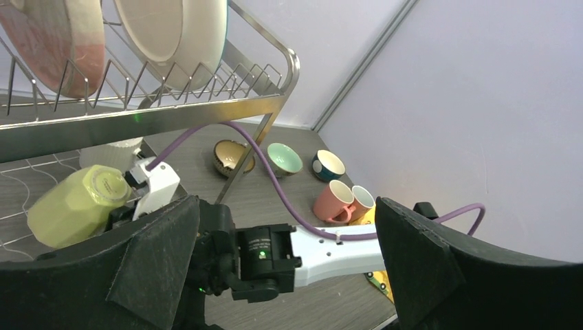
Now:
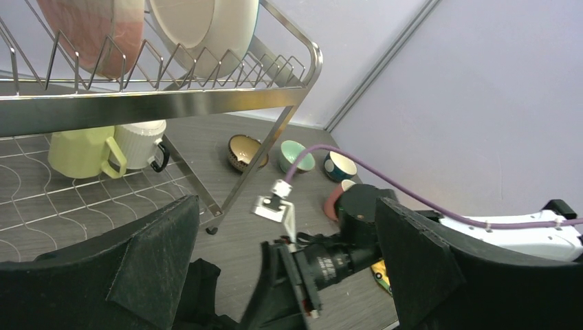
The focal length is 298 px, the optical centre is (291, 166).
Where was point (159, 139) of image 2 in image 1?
[138, 149]
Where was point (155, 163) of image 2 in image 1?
hidden
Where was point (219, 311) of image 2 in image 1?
[209, 320]
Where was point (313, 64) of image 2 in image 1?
[290, 71]
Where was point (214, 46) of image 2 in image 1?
[186, 59]
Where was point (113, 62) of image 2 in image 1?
[78, 83]
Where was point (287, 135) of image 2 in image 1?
[273, 138]
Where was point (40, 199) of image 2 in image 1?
[18, 218]
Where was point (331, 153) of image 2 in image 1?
[319, 153]
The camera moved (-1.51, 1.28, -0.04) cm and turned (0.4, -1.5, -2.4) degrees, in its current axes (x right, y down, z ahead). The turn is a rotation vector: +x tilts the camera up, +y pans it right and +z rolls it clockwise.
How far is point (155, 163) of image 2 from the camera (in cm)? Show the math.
In image 1: hidden, so can't triangulate
Depth by eye ≈ 56.3 cm
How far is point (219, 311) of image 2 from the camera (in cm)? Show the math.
In image 1: (209, 320)
Lens distortion: small
Without the rotation = (209, 320) rotated by (-0.4, 1.5, 2.4) degrees = (211, 318)
Shift in x = 211 - 219 = -8 px, too small to triangulate
Depth by eye ≈ 51.1 cm
